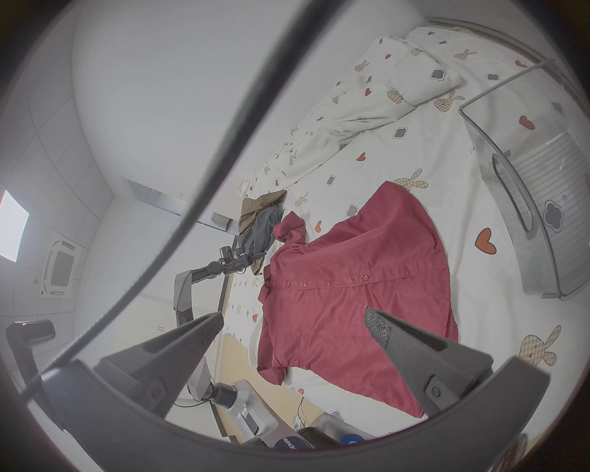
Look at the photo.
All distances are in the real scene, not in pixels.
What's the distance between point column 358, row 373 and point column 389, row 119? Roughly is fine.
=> Best guess: 65 cm.
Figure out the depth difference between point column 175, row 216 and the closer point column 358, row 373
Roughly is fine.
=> That's about 273 cm.
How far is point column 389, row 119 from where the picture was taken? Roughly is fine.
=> Its depth is about 36 cm.
